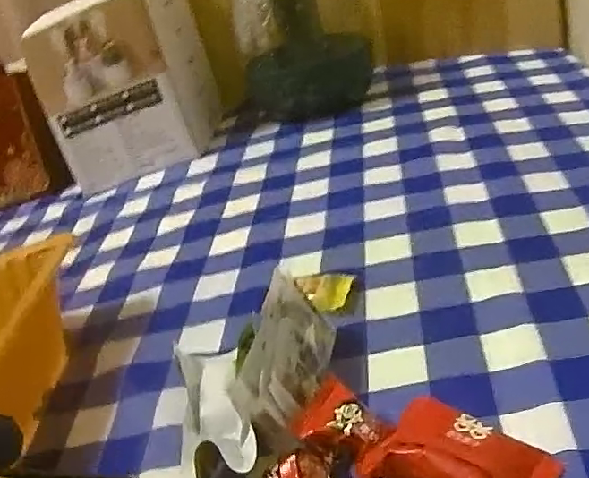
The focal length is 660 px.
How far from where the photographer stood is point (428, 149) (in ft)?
1.708

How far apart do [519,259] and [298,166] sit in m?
0.244

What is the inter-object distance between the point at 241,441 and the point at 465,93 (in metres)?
0.463

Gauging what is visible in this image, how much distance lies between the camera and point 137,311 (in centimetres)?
42.8

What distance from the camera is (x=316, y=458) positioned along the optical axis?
246mm

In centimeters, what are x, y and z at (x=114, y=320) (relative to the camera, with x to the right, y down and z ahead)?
(-11.9, 4.8, 42.8)

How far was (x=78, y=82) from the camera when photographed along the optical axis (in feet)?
2.004

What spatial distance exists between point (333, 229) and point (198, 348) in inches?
5.06

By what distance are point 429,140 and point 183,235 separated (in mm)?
207

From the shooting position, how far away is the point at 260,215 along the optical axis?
1.622 feet

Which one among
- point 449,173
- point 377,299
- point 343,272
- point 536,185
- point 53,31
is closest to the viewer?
point 377,299

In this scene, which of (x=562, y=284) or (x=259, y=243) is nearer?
(x=562, y=284)

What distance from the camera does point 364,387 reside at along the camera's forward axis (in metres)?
0.301

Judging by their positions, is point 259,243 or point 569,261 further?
point 259,243

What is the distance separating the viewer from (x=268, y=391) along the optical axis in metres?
0.261

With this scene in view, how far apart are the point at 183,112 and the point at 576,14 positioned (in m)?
0.419

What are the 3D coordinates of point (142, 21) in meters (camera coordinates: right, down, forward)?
(-0.142, -0.202, 0.580)

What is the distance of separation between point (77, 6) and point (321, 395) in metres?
0.494

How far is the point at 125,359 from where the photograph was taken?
38.3cm

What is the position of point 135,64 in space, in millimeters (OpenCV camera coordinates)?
(-151, -166, 601)

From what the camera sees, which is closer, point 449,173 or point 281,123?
point 449,173

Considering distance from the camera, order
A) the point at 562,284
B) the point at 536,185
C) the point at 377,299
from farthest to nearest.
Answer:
the point at 536,185 > the point at 377,299 > the point at 562,284

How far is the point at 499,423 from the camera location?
25.8 centimetres
